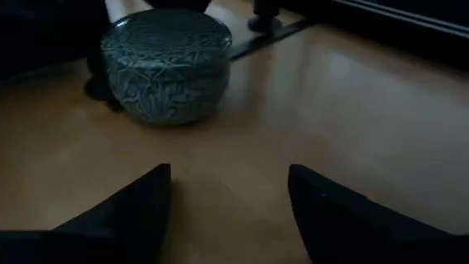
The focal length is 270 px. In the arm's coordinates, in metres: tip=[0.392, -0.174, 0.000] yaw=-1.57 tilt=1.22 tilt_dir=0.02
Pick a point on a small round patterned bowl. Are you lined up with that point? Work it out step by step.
Small round patterned bowl: at (166, 65)
Going straight down, the gripper lands at: (233, 189)
Error right in the picture ≈ -0.027 m
Error up in the picture ≈ 0.032 m
Picture right, in the arm's axes = (cos(yaw), sin(yaw)) = (cos(-1.57), sin(-1.57)) = (0.001, -1.000)
Picture up, in the arm's axes = (-sin(yaw), cos(yaw)) = (1.000, 0.001)
Move = error right × picture right + error up × picture up = -0.027 × (0.001, -1.000) + 0.032 × (1.000, 0.001) = (0.032, 0.027) m
Goal = tip + move = (0.392, -0.174) + (0.032, 0.027) = (0.424, -0.147) m
Distance to move = √(0.032² + 0.027²) = 0.042 m
Lined up (within 0.02 m)? 0.042 ≥ 0.02, so no
